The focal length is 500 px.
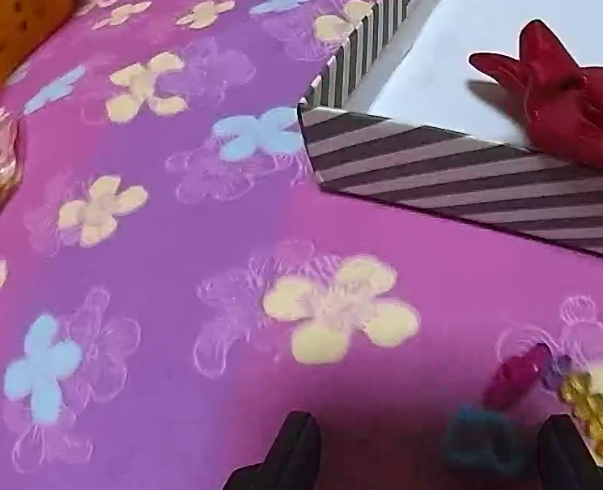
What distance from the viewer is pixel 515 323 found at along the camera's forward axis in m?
0.131

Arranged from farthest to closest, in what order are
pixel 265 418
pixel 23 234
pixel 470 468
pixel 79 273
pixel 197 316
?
pixel 23 234, pixel 79 273, pixel 197 316, pixel 265 418, pixel 470 468

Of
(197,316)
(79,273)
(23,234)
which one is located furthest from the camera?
(23,234)

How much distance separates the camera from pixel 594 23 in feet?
0.704

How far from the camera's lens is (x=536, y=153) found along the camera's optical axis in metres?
0.116

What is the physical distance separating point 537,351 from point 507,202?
4.5 centimetres

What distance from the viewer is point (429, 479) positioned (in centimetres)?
11.1

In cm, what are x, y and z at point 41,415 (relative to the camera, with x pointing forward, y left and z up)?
(14.8, 9.3, -5.3)

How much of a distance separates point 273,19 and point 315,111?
148mm

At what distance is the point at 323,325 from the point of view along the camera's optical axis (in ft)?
0.473

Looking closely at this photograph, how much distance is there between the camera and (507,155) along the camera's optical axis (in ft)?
0.400

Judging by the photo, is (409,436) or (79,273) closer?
(409,436)

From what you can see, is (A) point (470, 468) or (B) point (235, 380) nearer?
(A) point (470, 468)

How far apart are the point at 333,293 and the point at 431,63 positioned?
0.121 meters

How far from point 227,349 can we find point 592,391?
4.16 inches

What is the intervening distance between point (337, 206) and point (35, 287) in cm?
12.6

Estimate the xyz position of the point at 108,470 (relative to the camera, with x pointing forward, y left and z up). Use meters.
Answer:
(0.132, 0.062, -0.063)

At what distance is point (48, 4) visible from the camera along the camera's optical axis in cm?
33.8

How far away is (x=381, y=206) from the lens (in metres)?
0.166

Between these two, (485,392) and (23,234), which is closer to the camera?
(485,392)

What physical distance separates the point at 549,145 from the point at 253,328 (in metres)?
0.098

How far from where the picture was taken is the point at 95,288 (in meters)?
0.174

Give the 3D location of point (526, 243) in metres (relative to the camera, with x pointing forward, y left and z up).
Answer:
(0.145, -0.070, 0.002)
